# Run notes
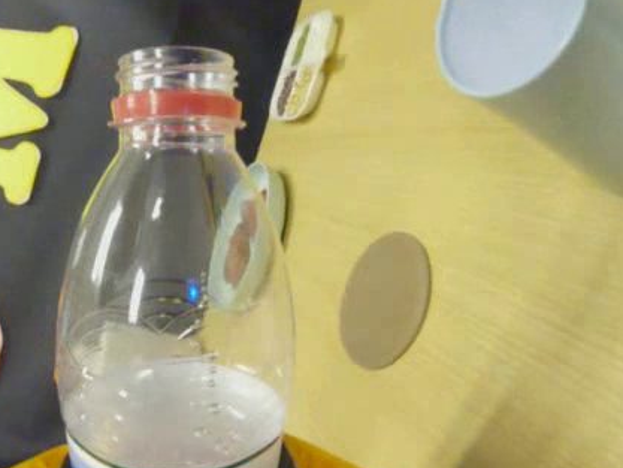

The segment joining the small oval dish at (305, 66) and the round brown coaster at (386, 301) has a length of 36.6 cm.
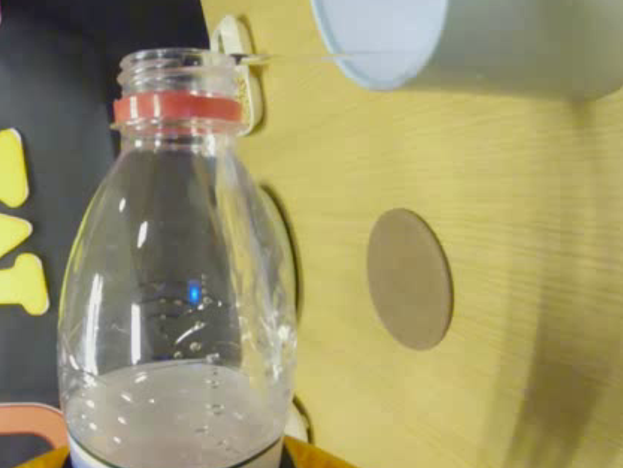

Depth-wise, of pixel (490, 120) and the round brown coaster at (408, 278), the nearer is pixel (490, 120).
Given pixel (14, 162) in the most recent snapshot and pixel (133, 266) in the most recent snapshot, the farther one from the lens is pixel (14, 162) in the most recent snapshot.
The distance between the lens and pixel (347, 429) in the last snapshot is 42.7 cm.
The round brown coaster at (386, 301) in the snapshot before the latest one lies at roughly 31.4 cm from the camera.
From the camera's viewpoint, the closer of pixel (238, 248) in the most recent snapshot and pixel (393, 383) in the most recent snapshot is pixel (238, 248) in the most recent snapshot.
